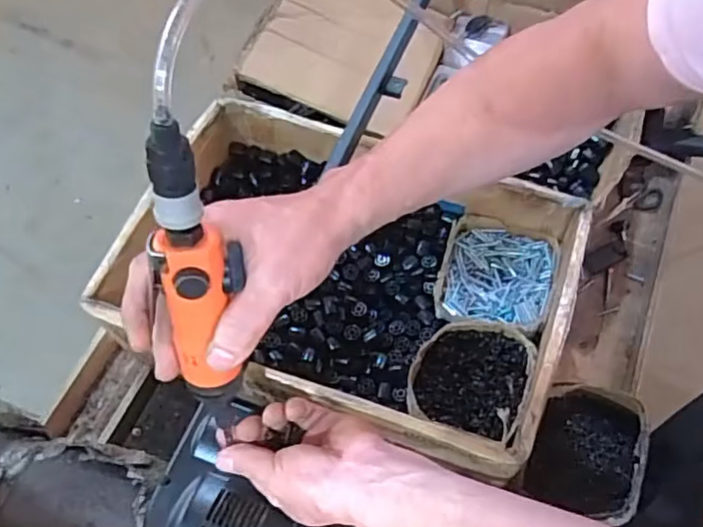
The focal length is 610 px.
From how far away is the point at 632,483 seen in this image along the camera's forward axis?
663 mm

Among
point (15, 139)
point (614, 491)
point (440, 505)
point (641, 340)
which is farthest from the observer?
point (15, 139)

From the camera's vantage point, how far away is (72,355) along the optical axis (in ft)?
5.554

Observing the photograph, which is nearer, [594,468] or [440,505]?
[440,505]

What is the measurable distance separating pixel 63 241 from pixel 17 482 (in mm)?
1337

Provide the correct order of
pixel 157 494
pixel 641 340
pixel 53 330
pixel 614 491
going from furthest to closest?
pixel 53 330 → pixel 641 340 → pixel 614 491 → pixel 157 494

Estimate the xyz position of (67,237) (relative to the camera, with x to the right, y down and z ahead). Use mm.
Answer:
(-809, -72, 1814)

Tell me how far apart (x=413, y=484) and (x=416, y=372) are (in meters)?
0.323

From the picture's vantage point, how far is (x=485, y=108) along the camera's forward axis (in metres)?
0.416

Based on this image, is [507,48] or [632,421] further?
[632,421]

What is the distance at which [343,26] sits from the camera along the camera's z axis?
3.152 feet

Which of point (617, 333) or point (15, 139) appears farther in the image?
point (15, 139)

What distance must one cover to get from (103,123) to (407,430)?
1689 mm

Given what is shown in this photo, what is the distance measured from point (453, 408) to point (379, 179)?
41.2cm

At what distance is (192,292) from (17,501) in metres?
0.381

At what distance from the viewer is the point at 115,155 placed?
6.322ft

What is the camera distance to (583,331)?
2.877 ft

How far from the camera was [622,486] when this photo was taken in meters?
0.695

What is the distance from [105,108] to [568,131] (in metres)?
1.853

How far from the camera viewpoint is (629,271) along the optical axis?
0.908 metres

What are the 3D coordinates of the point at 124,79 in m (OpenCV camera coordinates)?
(-0.724, -0.588, 2.051)

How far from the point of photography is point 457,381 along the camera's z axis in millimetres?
745

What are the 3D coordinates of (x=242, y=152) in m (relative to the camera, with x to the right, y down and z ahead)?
(-0.155, -0.159, 0.899)
